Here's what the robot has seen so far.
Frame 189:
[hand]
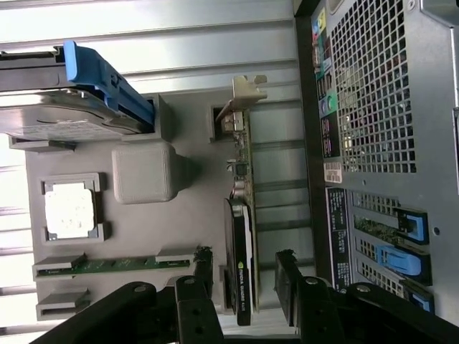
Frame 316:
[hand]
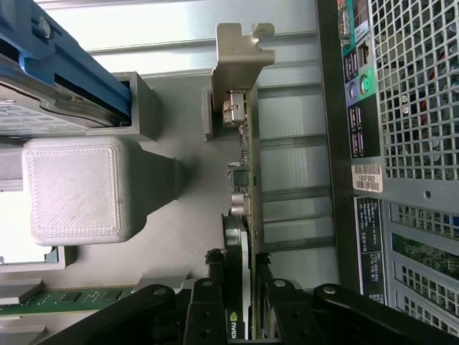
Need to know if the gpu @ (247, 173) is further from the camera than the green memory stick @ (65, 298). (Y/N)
N
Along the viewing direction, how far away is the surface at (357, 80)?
about 182 mm
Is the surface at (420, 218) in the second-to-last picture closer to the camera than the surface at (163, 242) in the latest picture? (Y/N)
Y
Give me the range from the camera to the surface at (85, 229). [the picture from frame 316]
about 72 mm
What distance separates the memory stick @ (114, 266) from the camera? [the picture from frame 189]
about 254 mm
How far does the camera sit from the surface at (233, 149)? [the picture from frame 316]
about 216 mm
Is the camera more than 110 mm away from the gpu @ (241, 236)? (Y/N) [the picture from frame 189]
Y
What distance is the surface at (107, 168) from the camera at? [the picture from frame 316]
about 72 mm
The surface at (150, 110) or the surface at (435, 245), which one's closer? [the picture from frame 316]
the surface at (435, 245)
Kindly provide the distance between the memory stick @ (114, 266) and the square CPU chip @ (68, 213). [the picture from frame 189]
about 64 mm
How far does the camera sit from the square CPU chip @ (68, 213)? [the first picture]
about 255 mm
